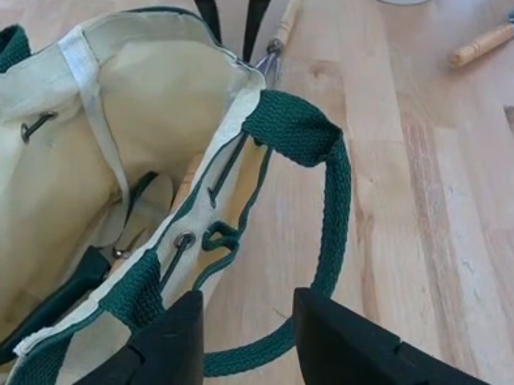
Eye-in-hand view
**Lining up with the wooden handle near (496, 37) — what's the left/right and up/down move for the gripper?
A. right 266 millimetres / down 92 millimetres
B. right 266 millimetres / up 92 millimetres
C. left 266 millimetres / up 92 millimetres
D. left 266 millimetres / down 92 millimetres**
B

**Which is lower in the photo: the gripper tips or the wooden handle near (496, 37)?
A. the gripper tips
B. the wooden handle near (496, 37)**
A

